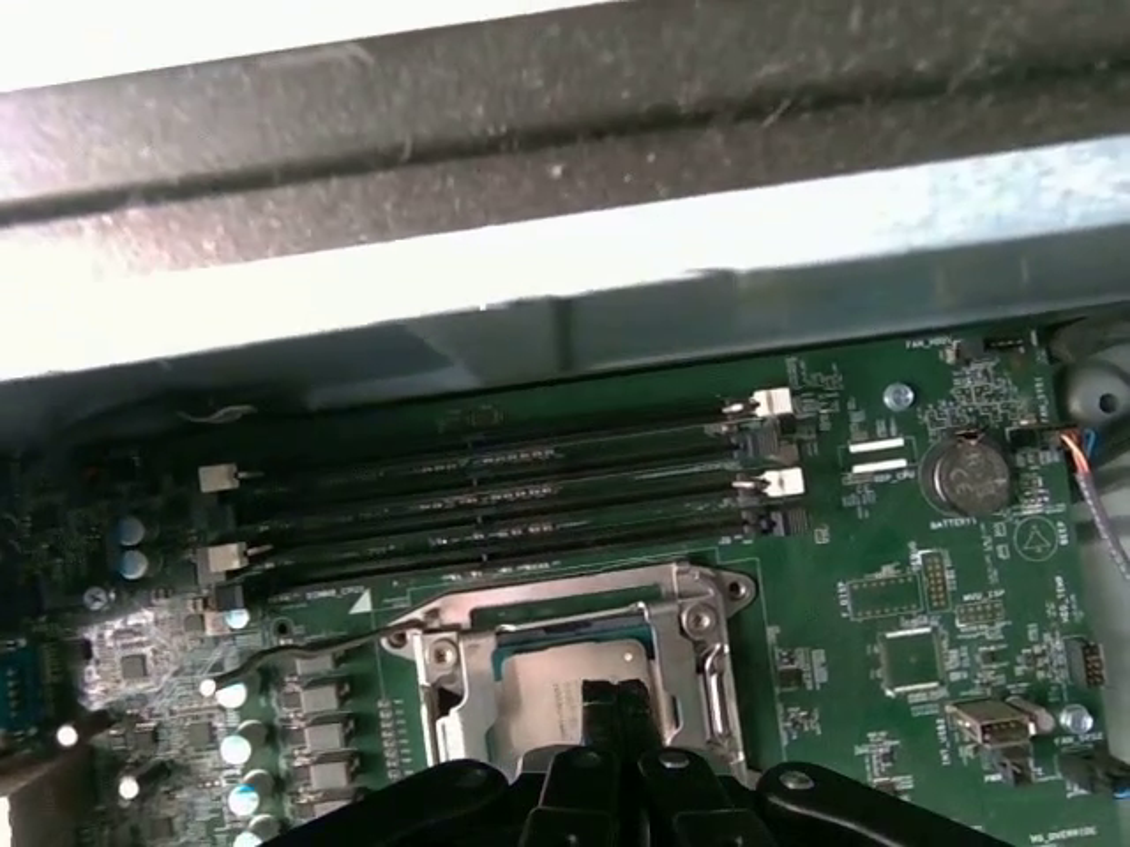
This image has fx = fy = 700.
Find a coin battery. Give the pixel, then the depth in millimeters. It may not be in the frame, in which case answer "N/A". x=966, y=473, 187 mm
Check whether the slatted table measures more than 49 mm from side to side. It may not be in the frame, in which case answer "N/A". N/A
